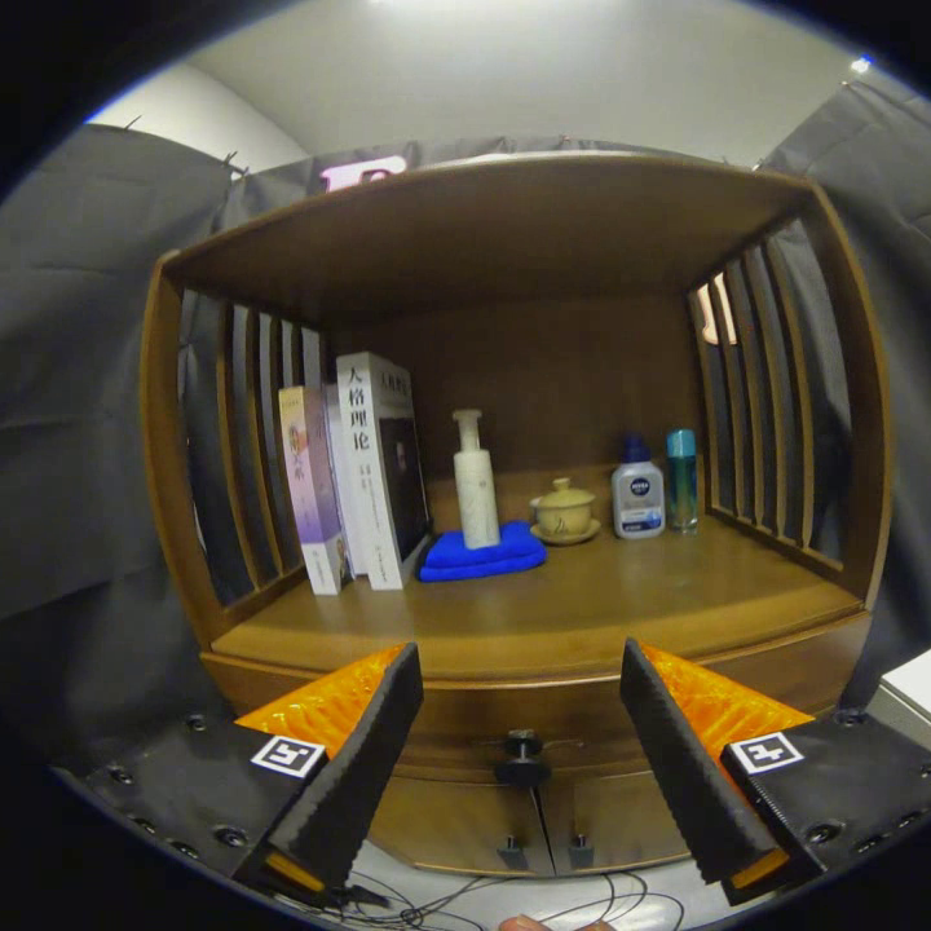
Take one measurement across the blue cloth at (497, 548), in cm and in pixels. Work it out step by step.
Real size ~ 12.6 cm
Opposite edges: (422, 561), (541, 542)
Size in the image = sqrt((541 - 422)**2 + (561 - 542)**2) = 121 px
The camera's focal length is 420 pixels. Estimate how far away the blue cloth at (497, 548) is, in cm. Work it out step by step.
Distance = focal length * real size / size in the image = 420 * 12.6 / 121 = 43.7 cm
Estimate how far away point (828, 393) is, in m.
0.864
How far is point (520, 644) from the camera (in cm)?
28.0
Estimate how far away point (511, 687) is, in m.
0.236
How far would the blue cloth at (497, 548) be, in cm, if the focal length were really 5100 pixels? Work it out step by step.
Distance = focal length * real size / size in the image = 5100 * 12.6 / 121 = 531.1 cm
